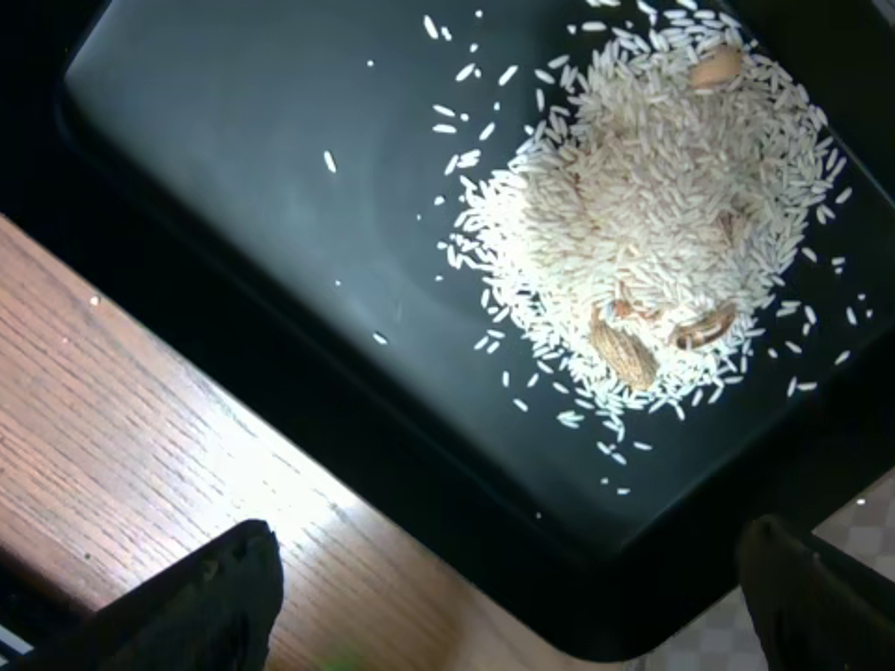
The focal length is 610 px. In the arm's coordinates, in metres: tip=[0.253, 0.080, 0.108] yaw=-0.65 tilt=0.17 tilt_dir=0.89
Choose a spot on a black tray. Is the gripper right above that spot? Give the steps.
Black tray: pixel (606, 584)
Spot straight below the gripper: (502, 338)
Offset right in the picture ~ 0.040 m
Offset up in the picture ~ -0.094 m
Picture right, in the arm's axes = (cos(yaw), sin(yaw)) = (cos(-0.65), sin(-0.65)) = (0.796, -0.605)
Picture up, in the arm's axes = (-sin(yaw), cos(yaw)) = (0.605, 0.796)
Move = offset right * picture right + offset up * picture up = 0.040 * (0.796, -0.605) + (-0.094) * (0.605, 0.796) = (-0.025, -0.099) m
Target = tip + move = (0.253, 0.080) + (-0.025, -0.099) = (0.228, -0.019) m
Length of the move = sqrt((-0.025)**2 + (-0.099)**2) = 0.102 m
Lined up (within 0.02 m)? 0.102 >= 0.02, so no
